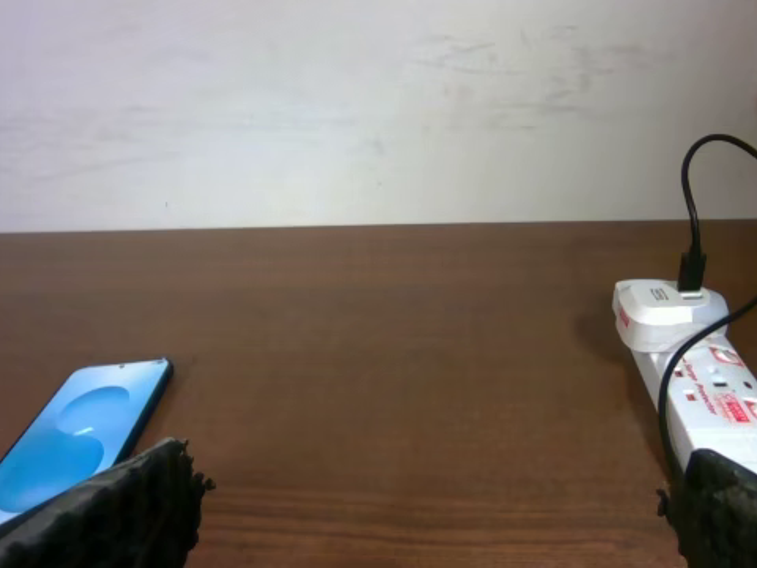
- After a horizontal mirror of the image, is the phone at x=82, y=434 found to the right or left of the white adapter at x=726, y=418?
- Right
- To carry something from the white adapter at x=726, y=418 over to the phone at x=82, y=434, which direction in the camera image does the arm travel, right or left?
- Left
